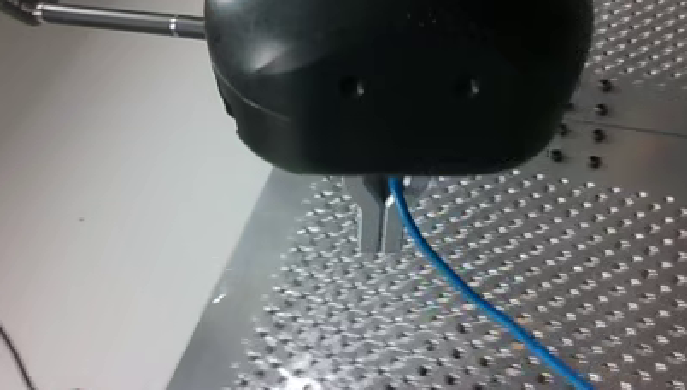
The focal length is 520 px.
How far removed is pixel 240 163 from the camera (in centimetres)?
57.4

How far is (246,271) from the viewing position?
1.491 ft

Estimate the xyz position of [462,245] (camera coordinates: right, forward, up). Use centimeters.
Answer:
(9.8, 42.9, -4.2)

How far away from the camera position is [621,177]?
1.432 ft

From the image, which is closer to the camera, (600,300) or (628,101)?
(600,300)

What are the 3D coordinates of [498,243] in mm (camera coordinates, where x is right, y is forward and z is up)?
(126, 424, -40)

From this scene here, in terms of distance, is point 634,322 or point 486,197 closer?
point 634,322

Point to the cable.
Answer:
(479, 305)

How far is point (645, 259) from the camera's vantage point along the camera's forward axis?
394 mm

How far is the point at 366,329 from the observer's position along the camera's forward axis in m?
0.405

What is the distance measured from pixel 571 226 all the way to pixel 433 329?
141mm

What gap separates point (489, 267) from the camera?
41.4 cm

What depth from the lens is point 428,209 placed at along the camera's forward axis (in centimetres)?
45.4

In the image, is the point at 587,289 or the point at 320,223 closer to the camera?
the point at 587,289

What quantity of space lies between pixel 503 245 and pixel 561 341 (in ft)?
0.280

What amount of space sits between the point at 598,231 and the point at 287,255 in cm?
25.6

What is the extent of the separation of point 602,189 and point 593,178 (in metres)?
0.012

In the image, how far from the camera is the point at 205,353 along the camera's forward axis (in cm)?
42.0
